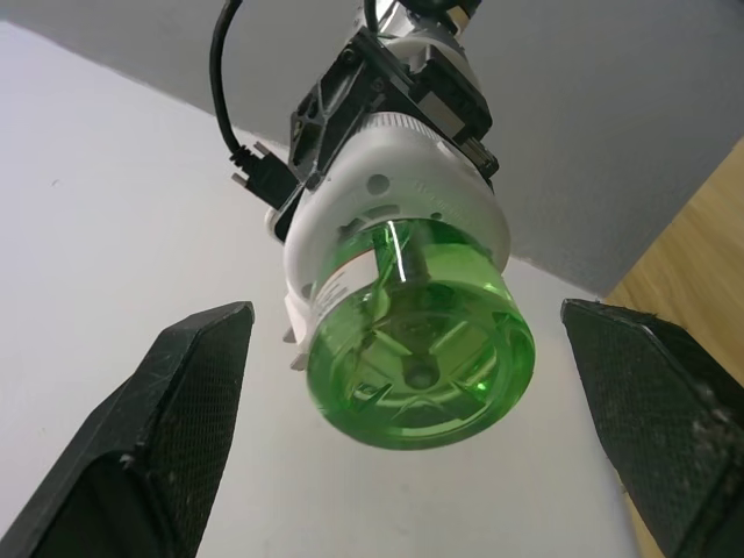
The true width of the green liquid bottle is five centimetres.
